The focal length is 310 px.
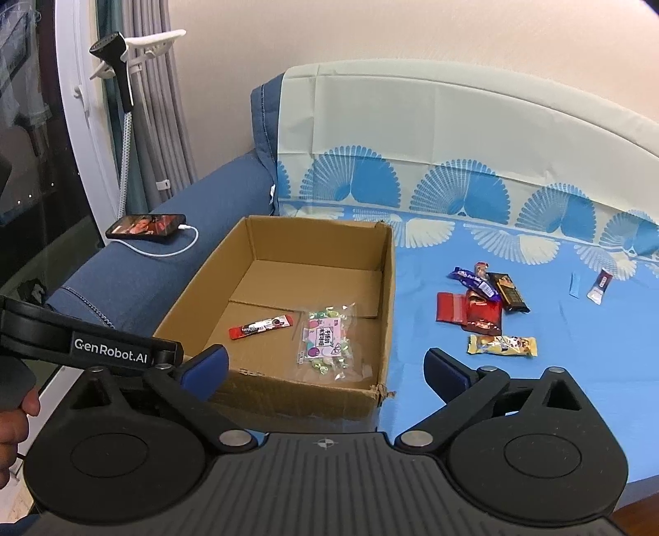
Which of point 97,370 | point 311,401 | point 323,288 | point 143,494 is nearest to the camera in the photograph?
point 143,494

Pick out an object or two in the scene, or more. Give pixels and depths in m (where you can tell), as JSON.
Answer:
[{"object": "open cardboard box", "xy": [389, 297], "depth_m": 0.383}, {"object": "red snack stick", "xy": [262, 327], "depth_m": 0.478}, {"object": "yellow bar", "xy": [503, 345], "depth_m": 0.427}, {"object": "clear candy bag", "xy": [325, 340]}, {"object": "phone", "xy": [146, 226], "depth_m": 0.485}]

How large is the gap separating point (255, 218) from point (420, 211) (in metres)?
0.434

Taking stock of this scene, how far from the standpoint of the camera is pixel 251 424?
14.18 inches

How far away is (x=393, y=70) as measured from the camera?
2.079 ft

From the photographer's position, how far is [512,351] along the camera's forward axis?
1.378 feet

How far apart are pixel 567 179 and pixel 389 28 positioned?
0.651 m

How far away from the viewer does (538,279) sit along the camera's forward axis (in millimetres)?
568

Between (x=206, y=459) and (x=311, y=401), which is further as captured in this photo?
(x=311, y=401)

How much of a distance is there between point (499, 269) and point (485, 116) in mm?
380

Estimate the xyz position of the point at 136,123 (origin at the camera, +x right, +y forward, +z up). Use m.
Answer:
(-0.583, 0.720, 0.462)

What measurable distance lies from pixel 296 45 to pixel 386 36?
0.280 metres

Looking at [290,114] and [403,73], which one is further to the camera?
[290,114]

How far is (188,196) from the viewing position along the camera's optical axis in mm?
619

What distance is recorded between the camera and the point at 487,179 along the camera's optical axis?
0.684m

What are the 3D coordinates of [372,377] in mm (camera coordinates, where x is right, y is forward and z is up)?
(59, 394, -136)

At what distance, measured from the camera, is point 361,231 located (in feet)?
1.793

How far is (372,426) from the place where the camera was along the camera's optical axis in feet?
1.022
